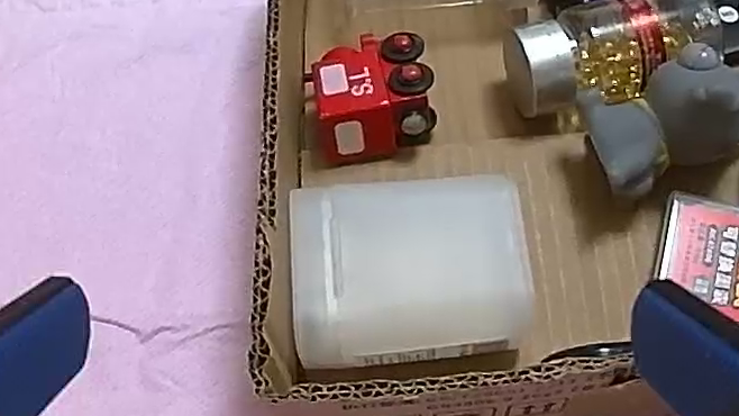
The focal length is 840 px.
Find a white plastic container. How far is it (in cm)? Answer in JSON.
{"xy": [399, 268], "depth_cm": 28.1}
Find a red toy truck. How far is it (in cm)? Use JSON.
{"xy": [373, 106], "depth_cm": 33.3}
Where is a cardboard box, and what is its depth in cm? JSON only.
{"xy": [592, 247], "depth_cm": 32.5}
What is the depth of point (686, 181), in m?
0.335
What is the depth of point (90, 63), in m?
0.419
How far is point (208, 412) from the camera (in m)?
0.306
